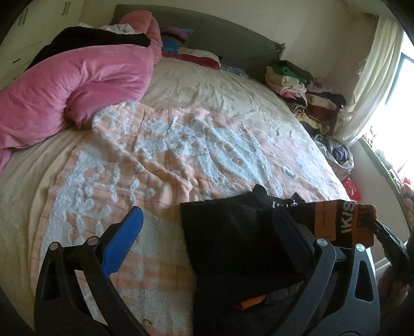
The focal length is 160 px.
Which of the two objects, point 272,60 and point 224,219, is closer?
point 224,219

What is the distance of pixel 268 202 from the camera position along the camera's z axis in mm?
306

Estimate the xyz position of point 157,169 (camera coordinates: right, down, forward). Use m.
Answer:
(-0.090, 0.009, 0.284)

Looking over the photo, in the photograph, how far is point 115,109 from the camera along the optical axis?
1.079ft

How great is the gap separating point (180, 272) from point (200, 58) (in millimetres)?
1628

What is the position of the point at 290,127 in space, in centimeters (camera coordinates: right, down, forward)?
(47.6, -21.3, 80.2)

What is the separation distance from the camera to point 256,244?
0.215m

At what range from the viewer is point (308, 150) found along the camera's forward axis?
25.81 inches

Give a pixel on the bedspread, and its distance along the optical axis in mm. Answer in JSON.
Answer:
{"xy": [160, 145], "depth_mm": 348}

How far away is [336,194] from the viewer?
469 mm

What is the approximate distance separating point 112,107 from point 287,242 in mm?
412

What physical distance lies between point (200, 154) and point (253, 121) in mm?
392

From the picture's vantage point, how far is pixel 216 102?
66.0 cm

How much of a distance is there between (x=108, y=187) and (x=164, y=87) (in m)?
0.542

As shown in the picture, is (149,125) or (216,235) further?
(149,125)

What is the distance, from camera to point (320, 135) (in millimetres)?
1420

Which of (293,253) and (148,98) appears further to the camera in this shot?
(148,98)

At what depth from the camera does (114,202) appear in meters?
0.213
